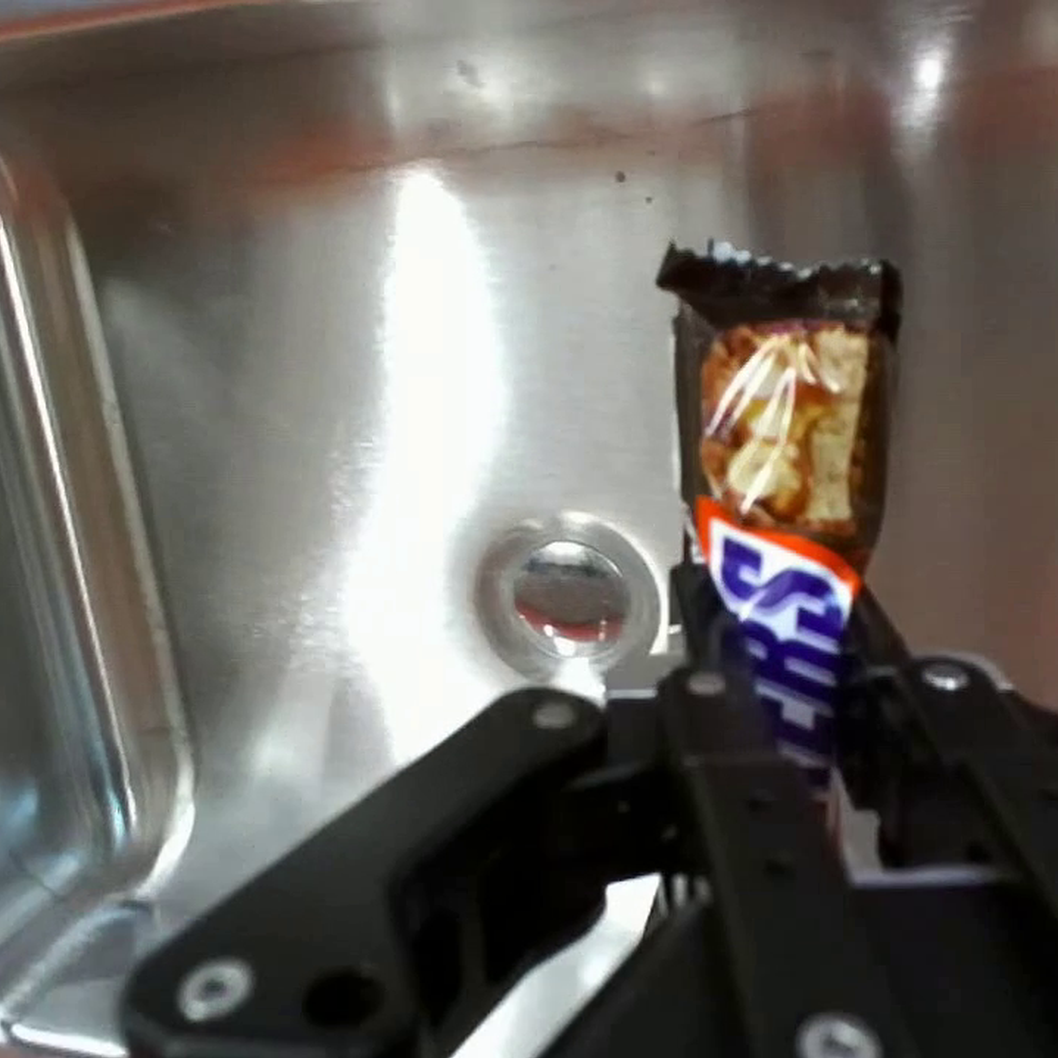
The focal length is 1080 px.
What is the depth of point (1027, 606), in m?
0.326
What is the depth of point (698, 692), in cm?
12.8
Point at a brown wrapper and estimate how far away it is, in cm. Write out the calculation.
Location: (786, 328)
Edges: (759, 527), (781, 263)
Size in the image = √((781 - 759)² + (527 - 263)²) = 265 px
Real size ≈ 3.8 cm
Depth = focal length × real size / size in the image = 1080 × 3.8 / 265 = 15.5 cm
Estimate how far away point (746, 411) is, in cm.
15.0
